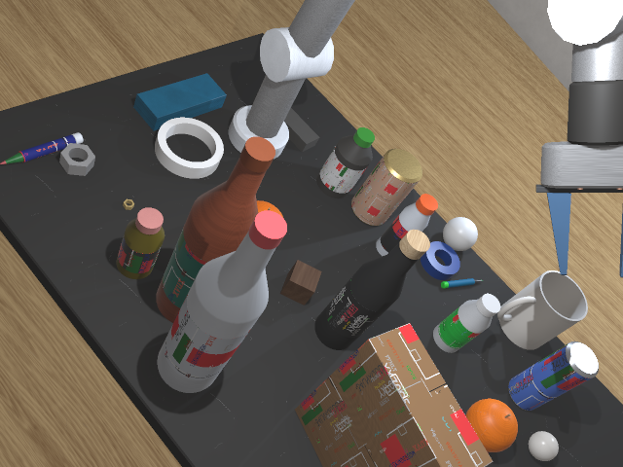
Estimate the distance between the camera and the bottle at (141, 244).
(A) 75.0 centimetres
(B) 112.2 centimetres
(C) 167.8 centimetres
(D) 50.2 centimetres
(A)
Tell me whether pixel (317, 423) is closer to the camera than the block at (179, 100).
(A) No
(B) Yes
(B)
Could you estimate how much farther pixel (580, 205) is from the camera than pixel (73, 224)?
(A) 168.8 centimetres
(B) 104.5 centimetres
(A)
